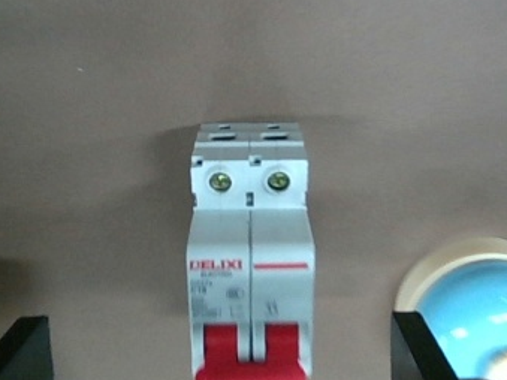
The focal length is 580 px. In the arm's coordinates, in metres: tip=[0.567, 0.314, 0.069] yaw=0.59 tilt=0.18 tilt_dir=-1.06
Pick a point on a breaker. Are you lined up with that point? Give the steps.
Breaker: at (252, 261)
Where the gripper would land: (223, 305)
Gap right in the image ≈ 0.009 m
Gap up in the image ≈ 0.015 m
Image right, in the arm's axes = (cos(yaw), sin(yaw)) = (cos(0.59), sin(0.59)) = (0.831, 0.556)
Image up, in the arm's axes = (-sin(yaw), cos(yaw)) = (-0.556, 0.831)
Move = gap right × image right + gap up × image up = 0.009 × (0.831, 0.556) + 0.015 × (-0.556, 0.831) = (-0.001, 0.017) m
New position = tip + move = (0.567, 0.314) + (-0.001, 0.017) = (0.566, 0.331) m
Length of the move = √((-0.001)² + 0.017²) = 0.017 m
Lined up (within 0.02 m)? 0.017 < 0.02, so yes
